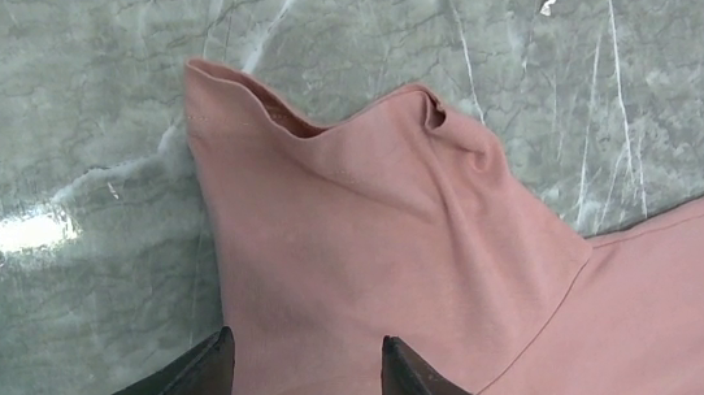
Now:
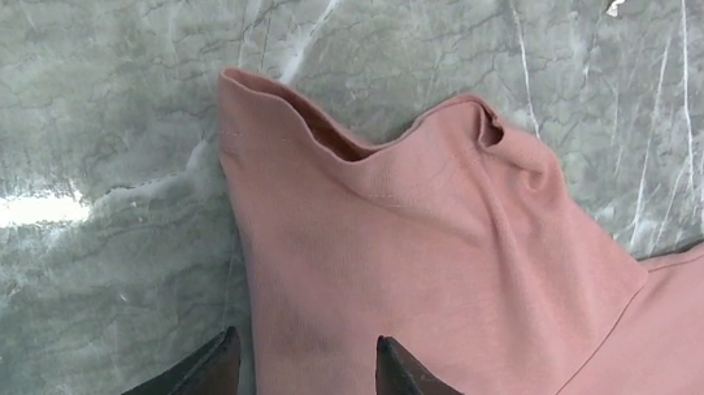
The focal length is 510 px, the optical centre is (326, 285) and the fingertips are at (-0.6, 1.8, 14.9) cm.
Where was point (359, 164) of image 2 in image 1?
[313, 141]
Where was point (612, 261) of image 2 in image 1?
[558, 237]
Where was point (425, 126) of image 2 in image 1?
[374, 110]
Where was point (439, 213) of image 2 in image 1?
[392, 190]
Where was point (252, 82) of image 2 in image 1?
[215, 71]
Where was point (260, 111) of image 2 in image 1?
[223, 97]
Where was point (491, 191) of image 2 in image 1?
[439, 171]
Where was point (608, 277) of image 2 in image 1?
[555, 252]
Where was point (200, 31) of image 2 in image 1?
[168, 28]
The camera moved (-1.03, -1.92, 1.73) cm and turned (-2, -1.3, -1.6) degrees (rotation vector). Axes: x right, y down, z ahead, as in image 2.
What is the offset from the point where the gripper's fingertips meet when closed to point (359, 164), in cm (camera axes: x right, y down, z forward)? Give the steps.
In image 1: (313, 141)
Lens distortion: small
Corrected for the turn = (313, 141) rotated by (2, 1.3, 1.6) degrees = (329, 121)
Disparity in y = 121 - 164 = -43 px
Pixels from centre = 121 - 285 = -164 px
Depth = (focal length · move down - pixels from centre · move ahead) / disparity = (510 · (-1.92) - (-164) · 1.73) / (-43) = (-979.2 - (-283.72)) / (-43) = -695.48 / (-43) = 16.2 cm
Right of the camera = (x - centre x) · depth / focal length = (359 - 326) · 16.2 / 510 = 1.0 cm
Down from the camera = (y - centre y) · depth / focal length = (164 - 285) · 16.2 / 510 = -3.8 cm
From the fingertips = (right, down, depth) - fingertips = (1.0, -3.8, 16.2) - (-0.6, 1.8, 14.9) = (1.6, -5.6, 1.3) cm
If I closed now, would that point be between the fingertips? no
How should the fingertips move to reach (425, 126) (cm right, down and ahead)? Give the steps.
In image 1: (374, 110)
Lens distortion: small
Corrected for the turn = (374, 110) rotated by (2, 1.3, 1.6) degrees = (392, 91)
Disparity in y = 91 - 126 = -35 px
Pixels from centre = 91 - 285 = -194 px
Depth = (focal length · move down - pixels from centre · move ahead) / disparity = (510 · (-1.92) - (-194) · 1.73) / (-35) = (-979.2 - (-335.62)) / (-35) = -643.58 / (-35) = 18.4 cm
Right of the camera = (x - centre x) · depth / focal length = (425 - 326) · 18.4 / 510 = 3.6 cm
Down from the camera = (y - centre y) · depth / focal length = (126 - 285) · 18.4 / 510 = -5.7 cm
From the fingertips = (right, down, depth) - fingertips = (3.6, -5.7, 18.4) - (-0.6, 1.8, 14.9) = (4.2, -7.5, 3.5) cm
If I closed now, would that point be between the fingertips? no
